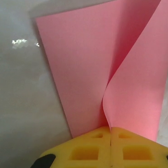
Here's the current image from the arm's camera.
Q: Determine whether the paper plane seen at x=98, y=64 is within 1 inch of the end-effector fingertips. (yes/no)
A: No
